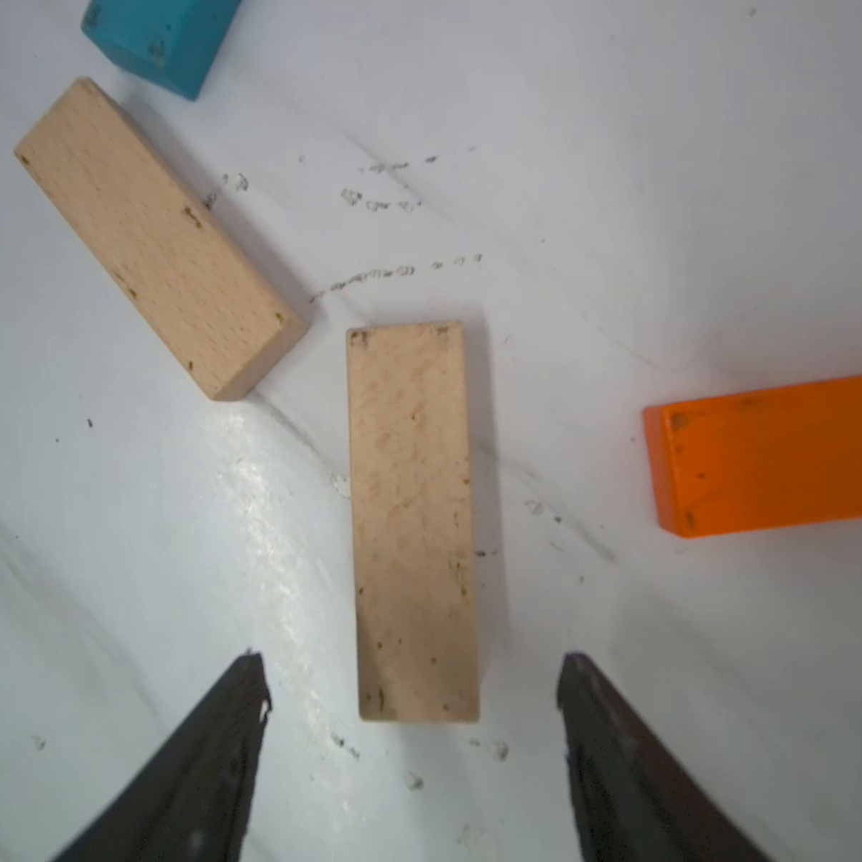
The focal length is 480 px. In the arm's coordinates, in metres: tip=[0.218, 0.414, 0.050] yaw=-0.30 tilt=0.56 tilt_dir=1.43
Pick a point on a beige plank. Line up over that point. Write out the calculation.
Beige plank: at (414, 522)
Spot straight below the gripper: (419, 649)
Error right in the picture: about -0.001 m
Error up in the picture: about 0.028 m
Picture right, in the arm's axes = (cos(yaw), sin(yaw)) = (cos(-0.30), sin(-0.30)) = (0.955, -0.296)
Picture up, in the arm's axes = (-sin(yaw), cos(yaw)) = (0.296, 0.955)
Move = error right * picture right + error up * picture up = -0.001 * (0.955, -0.296) + 0.028 * (0.296, 0.955) = (0.007, 0.027) m
New position = tip + move = (0.218, 0.414) + (0.007, 0.027) = (0.225, 0.441) m
Length of the move = sqrt(0.007^2 + 0.027^2) = 0.028 m
Lined up to begin with (within 0.02 m)? 0.028 >= 0.02, so no
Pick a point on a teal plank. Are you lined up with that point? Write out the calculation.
Teal plank: at (159, 34)
Spot straight below the gripper: (419, 649)
Error right in the picture: about -0.067 m
Error up in the picture: about 0.145 m
Picture right, in the arm's axes = (cos(yaw), sin(yaw)) = (cos(-0.30), sin(-0.30)) = (0.955, -0.296)
Picture up, in the arm's axes = (-sin(yaw), cos(yaw)) = (0.296, 0.955)
Move = error right * picture right + error up * picture up = -0.067 * (0.955, -0.296) + 0.145 * (0.296, 0.955) = (-0.021, 0.158) m
New position = tip + move = (0.218, 0.414) + (-0.021, 0.158) = (0.197, 0.572) m
Length of the move = sqrt((-0.021)^2 + 0.158^2) = 0.159 m
Lined up (within 0.02 m)? 0.159 >= 0.02, so no
